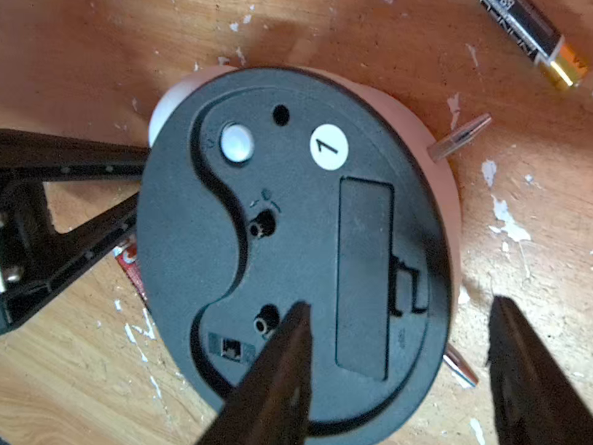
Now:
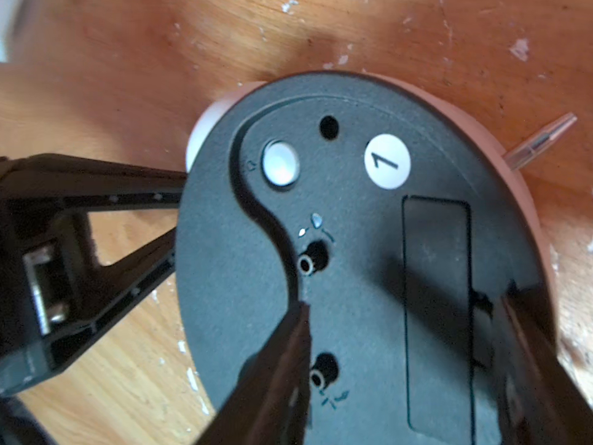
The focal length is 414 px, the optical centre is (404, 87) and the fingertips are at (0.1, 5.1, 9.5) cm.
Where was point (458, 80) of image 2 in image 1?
[342, 25]
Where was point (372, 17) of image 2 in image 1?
out of view
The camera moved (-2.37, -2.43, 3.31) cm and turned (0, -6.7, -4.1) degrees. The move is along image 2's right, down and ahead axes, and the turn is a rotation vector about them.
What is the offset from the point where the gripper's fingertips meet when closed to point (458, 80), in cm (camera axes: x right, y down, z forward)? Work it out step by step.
Match in image 1: (342, 25)
Lens distortion: small
Without the rotation = (342, 25) rotated by (0, 6.7, 4.1) degrees = (395, 23)
Parallax in x = 395 − 458 = -63 px
Pixels from centre = 395 − 404 = -9 px
Depth = (focal length × move right − pixels from centre × move ahead) ÷ parallax = (414 × (-2.37) − (-9) × 3.31) ÷ (-63) = (-981.18 − (-29.79)) ÷ (-63) = -951.39 ÷ (-63) = 15.1 cm
Right of the camera = (x − centre x) × depth ÷ focal length = (458 − 404) × 15.1 ÷ 414 = 2.0 cm
Down from the camera = (y − centre y) × depth ÷ focal length = (80 − 87) × 15.1 ÷ 414 = -0.3 cm
Offset = (right, down, depth) − fingertips = (2.0, -0.3, 15.1) − (0.1, 5.1, 9.5) = (1.9, -5.4, 5.6) cm
If I closed now, would that point be between the fingertips? no
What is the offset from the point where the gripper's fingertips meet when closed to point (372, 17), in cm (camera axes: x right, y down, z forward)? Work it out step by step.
Match in image 1: out of view, so can't triangulate
Depth by eye ≈ 16.5 cm
Right of the camera ≈ -1.3 cm
Down from the camera ≈ -2.6 cm
Offset = (right, down, depth) − fingertips = (-1.3, -2.6, 16.5) − (0.1, 5.1, 9.5) = (-1.4, -7.7, 7.0) cm
If I closed now, would that point be between the fingertips? no
